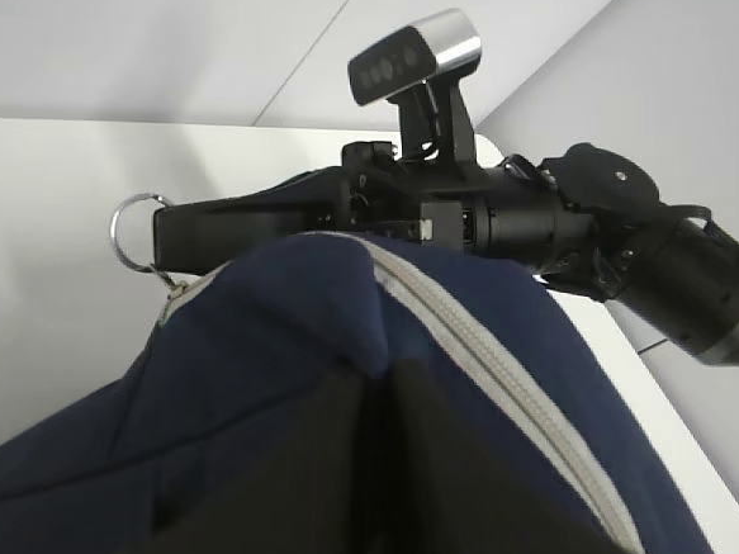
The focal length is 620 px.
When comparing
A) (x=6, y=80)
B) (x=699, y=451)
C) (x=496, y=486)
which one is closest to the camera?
(x=496, y=486)

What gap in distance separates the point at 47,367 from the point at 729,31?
645 millimetres

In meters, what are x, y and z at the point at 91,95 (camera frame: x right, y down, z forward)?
(-0.167, -0.109, 0.375)

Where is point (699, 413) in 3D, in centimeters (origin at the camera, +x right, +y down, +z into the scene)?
(36.6, 15.2, 70.5)

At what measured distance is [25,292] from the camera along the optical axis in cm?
30.8

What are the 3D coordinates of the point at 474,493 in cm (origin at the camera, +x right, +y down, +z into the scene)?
(1.2, 2.5, 7.3)

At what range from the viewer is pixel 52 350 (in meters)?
0.301

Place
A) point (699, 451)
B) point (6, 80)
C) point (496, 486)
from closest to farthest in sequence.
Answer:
point (496, 486)
point (6, 80)
point (699, 451)

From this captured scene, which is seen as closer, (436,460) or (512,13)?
(436,460)

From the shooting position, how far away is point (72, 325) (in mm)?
314

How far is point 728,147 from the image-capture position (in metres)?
0.620

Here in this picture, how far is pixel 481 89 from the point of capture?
669 mm

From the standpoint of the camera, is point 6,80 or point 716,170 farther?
point 716,170

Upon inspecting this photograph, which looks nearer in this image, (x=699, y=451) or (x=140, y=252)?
(x=140, y=252)

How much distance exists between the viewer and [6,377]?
0.925 ft

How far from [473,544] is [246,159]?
1.436 feet

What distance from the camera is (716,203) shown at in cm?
63.5

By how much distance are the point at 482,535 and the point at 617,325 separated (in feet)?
2.425

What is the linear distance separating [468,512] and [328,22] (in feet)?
1.353

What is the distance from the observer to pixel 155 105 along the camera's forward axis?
16.28 inches

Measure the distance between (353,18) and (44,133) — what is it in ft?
0.708

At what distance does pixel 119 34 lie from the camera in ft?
1.126

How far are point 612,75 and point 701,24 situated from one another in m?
0.093
